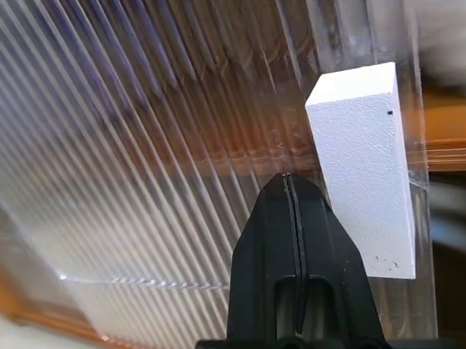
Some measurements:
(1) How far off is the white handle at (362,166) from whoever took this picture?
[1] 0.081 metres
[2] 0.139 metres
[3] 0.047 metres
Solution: 1
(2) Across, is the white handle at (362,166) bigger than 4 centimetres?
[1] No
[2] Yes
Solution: 1
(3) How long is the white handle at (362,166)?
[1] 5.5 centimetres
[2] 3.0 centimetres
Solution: 1
